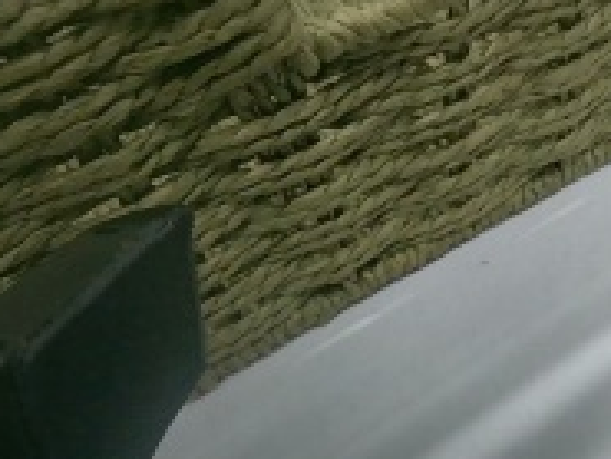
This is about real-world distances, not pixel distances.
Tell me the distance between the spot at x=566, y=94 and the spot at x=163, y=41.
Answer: That's roughly 3.4 in.
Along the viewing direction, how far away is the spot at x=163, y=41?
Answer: The depth is 4.0 in.
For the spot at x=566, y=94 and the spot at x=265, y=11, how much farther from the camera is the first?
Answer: My estimate is 1.8 in.
